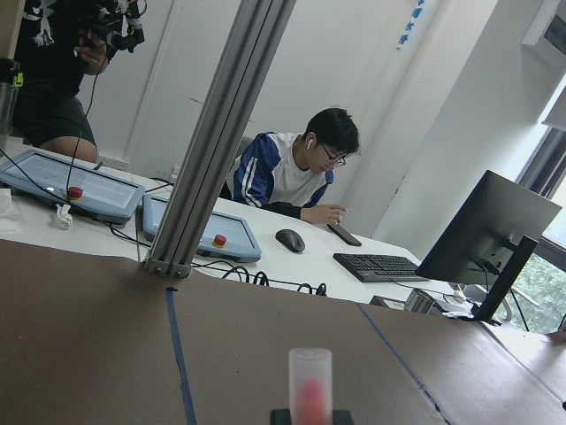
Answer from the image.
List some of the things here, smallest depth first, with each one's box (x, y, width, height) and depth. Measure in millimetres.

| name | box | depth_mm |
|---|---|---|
| aluminum extrusion post | [144, 0, 151, 277] | 528 |
| silver metal cup | [404, 289, 30, 24] | 996 |
| black computer monitor | [416, 170, 145, 151] | 1128 |
| black computer mouse | [275, 228, 30, 25] | 1255 |
| black keyboard | [333, 253, 93, 29] | 1322 |
| black smartphone | [327, 224, 35, 22] | 1619 |

